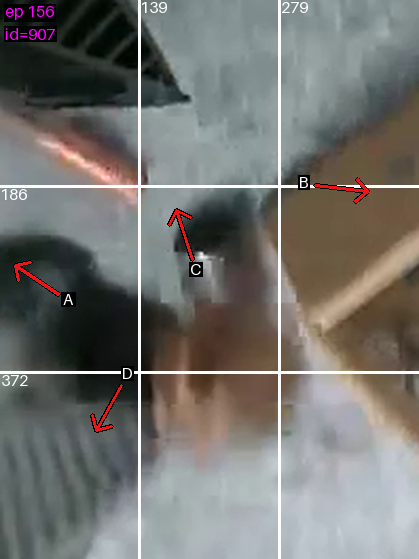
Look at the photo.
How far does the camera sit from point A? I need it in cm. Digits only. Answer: 11.4
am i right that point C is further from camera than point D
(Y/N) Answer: Y
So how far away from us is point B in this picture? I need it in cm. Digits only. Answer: 21.4
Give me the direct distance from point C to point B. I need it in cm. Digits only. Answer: 4.8
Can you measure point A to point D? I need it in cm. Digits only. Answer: 2.2
